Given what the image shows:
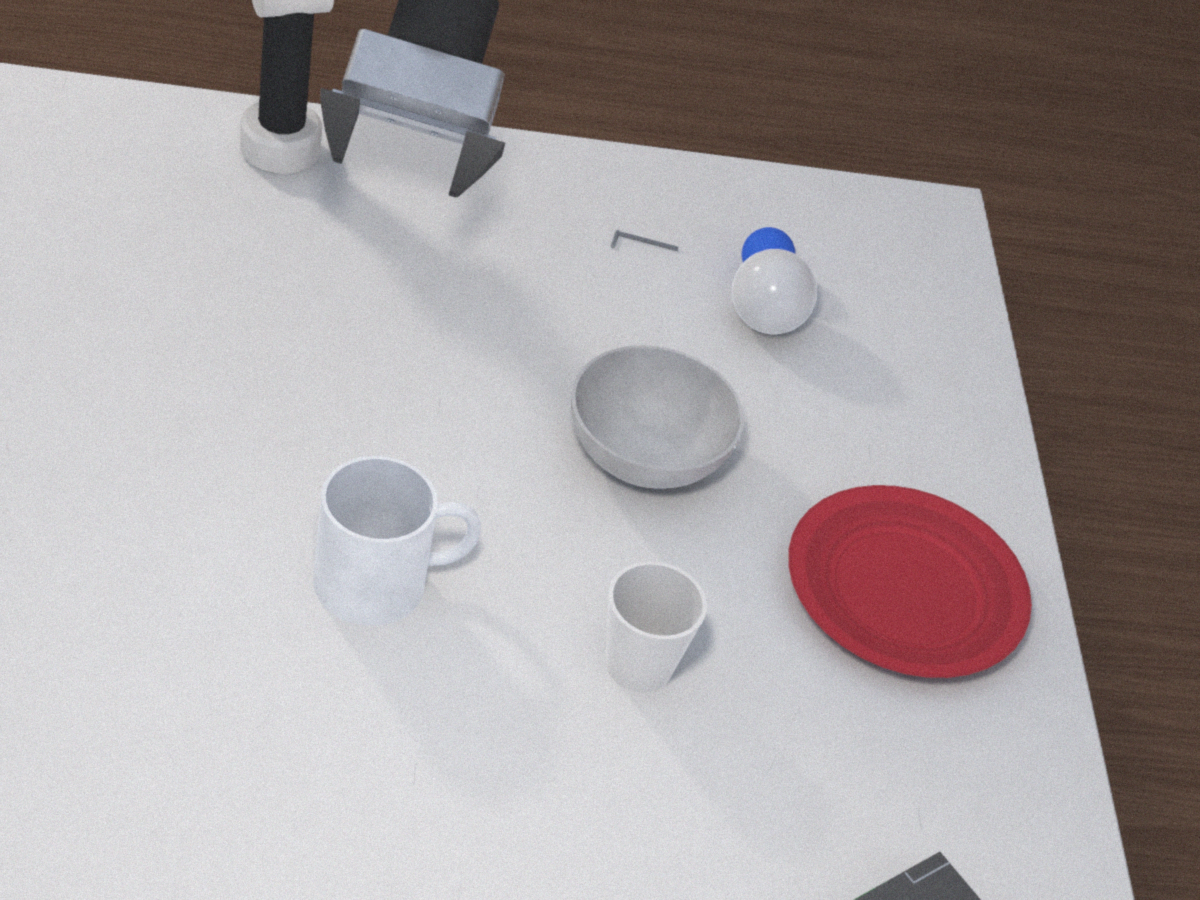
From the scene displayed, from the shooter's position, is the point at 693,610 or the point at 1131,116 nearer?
the point at 693,610

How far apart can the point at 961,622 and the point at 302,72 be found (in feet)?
2.35

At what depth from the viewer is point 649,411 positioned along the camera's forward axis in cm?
164.7

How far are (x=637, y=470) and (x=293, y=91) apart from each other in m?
0.47

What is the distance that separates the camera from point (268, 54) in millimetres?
1716

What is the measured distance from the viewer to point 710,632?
1.51m

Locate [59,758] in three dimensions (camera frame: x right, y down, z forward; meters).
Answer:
(-0.355, 0.203, 1.341)

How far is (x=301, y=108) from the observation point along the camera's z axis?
1760 mm

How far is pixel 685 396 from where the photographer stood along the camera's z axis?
1644 millimetres

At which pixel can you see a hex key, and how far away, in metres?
(641, 239), 1.802 metres

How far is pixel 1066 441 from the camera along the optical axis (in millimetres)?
2699

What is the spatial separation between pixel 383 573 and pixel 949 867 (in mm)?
434

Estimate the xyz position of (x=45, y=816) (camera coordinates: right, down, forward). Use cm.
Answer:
(-35.6, 23.5, 130.9)

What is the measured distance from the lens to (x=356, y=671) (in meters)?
1.43

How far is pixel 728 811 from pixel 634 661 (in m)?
0.12

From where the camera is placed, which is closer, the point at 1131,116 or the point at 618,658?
the point at 618,658

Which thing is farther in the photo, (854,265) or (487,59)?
(487,59)

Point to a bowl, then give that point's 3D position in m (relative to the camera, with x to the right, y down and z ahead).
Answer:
(655, 415), at (0.045, -0.028, 1.647)

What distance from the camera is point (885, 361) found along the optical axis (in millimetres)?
1748
